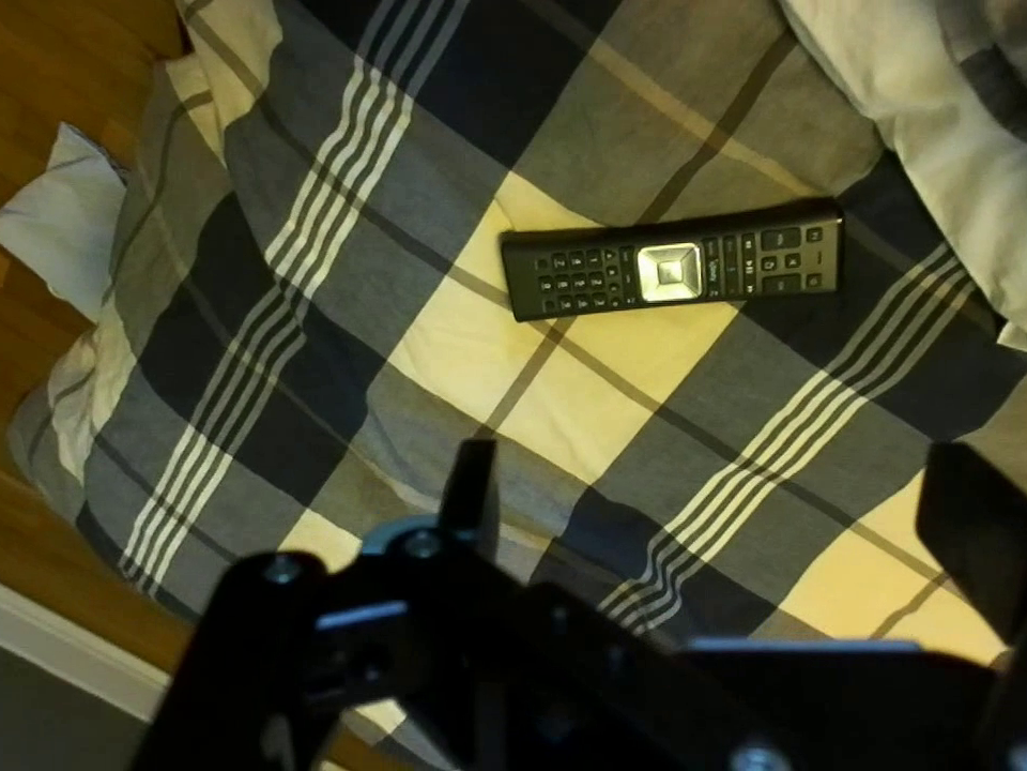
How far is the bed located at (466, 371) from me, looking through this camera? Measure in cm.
49.7 cm

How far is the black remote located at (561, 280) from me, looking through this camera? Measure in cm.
45.1 cm

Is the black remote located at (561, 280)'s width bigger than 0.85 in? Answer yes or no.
yes

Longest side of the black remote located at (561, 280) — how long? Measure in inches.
7.4 in

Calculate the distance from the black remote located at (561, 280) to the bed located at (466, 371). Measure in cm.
9.1 cm

